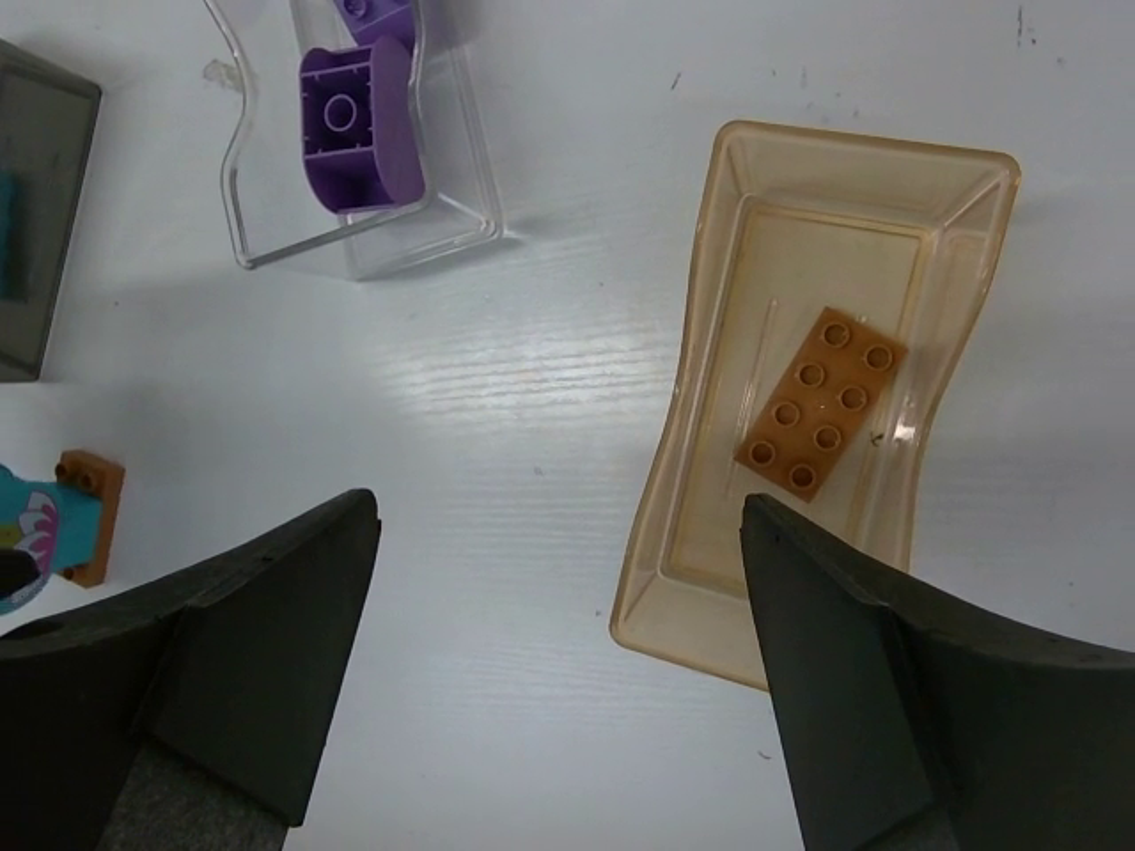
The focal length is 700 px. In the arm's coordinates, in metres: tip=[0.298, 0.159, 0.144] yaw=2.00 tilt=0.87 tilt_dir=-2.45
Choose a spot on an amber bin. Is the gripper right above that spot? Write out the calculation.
Amber bin: pixel (873, 229)
Going straight down, the gripper lands at: (650, 466)
Error right in the picture ≈ 0.073 m
Error up in the picture ≈ 0.083 m
Picture right, in the arm's axes = (cos(yaw), sin(yaw)) = (cos(2.00), sin(2.00)) = (-0.416, 0.909)
Picture up, in the arm's axes = (-sin(yaw), cos(yaw)) = (-0.909, -0.416)
Move = error right × picture right + error up × picture up = 0.073 × (-0.416, 0.909) + 0.083 × (-0.909, -0.416) = (-0.106, 0.032) m
New position = tip + move = (0.298, 0.159) + (-0.106, 0.032) = (0.192, 0.191) m
Distance to move = √((-0.106)² + 0.032²) = 0.111 m
Lined up (within 0.02 m)? 0.111 ≥ 0.02, so no
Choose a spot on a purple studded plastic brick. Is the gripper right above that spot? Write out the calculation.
Purple studded plastic brick: pixel (360, 149)
Going straight down, the gripper lands at: (650, 466)
Error right in the picture ≈ -0.101 m
Error up in the picture ≈ 0.112 m
Picture right, in the arm's axes = (cos(yaw), sin(yaw)) = (cos(2.00), sin(2.00)) = (-0.416, 0.909)
Picture up, in the arm's axes = (-sin(yaw), cos(yaw)) = (-0.909, -0.416)
Move = error right × picture right + error up × picture up = -0.101 × (-0.416, 0.909) + 0.112 × (-0.909, -0.416) = (-0.060, -0.138) m
New position = tip + move = (0.298, 0.159) + (-0.060, -0.138) = (0.238, 0.021) m
Distance to move = √((-0.060)² + (-0.138)²) = 0.150 m
Lined up (within 0.02 m)? 0.150 ≥ 0.02, so no
